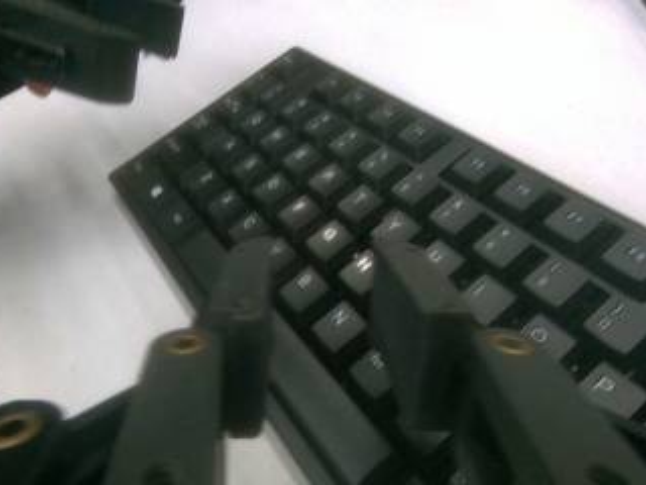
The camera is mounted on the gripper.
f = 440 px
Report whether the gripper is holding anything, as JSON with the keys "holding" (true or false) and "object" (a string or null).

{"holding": false, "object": null}

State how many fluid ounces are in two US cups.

16 fluid ounces

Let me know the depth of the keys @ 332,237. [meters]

0.162 m

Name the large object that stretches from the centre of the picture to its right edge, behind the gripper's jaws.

A computer keyboard

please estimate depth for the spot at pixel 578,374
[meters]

0.123 m

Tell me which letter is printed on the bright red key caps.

No key caps are red; they're black.

